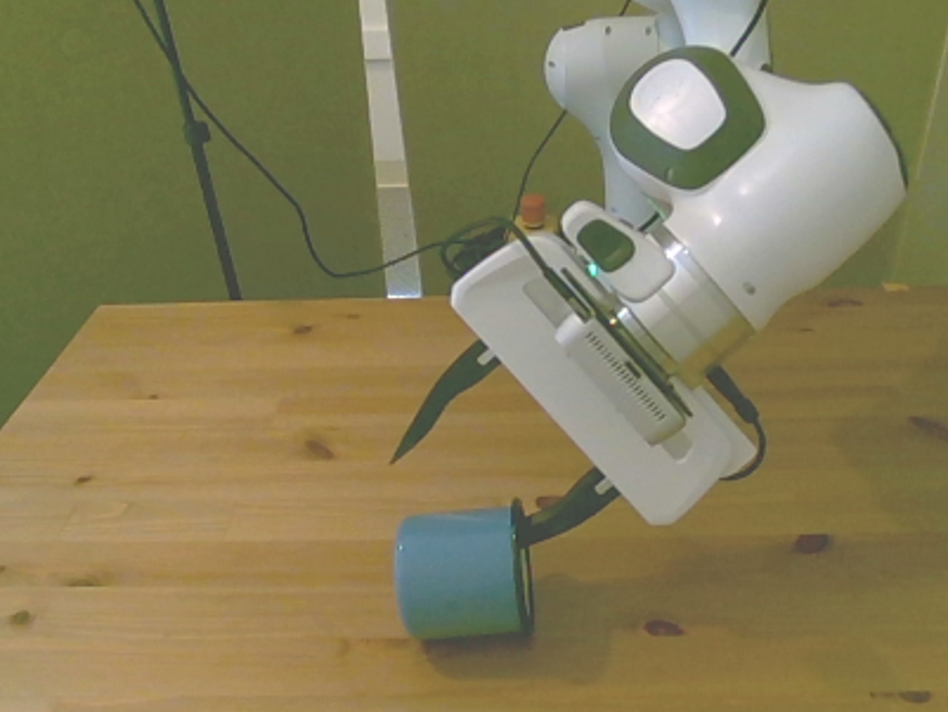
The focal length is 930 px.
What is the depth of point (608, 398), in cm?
55.9
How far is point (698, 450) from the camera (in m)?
0.560
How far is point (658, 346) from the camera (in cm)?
53.8
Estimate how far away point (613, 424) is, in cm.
56.2
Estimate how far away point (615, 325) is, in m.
0.543
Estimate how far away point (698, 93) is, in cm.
53.8
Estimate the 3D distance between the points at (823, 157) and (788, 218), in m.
0.037
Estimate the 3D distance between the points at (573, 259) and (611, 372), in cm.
7.3
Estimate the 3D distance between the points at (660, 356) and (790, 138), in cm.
14.0
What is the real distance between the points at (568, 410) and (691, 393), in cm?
7.4
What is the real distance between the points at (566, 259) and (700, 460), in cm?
14.6
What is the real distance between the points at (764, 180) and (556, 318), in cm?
14.0
